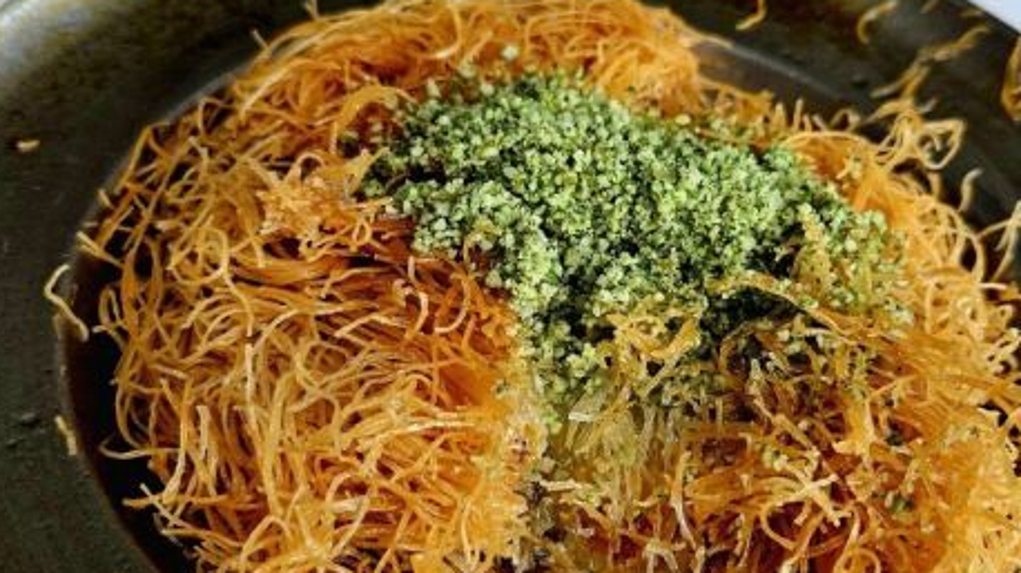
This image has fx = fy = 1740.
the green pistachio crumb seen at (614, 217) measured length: 8.0 cm
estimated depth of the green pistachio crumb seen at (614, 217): 26.2 cm
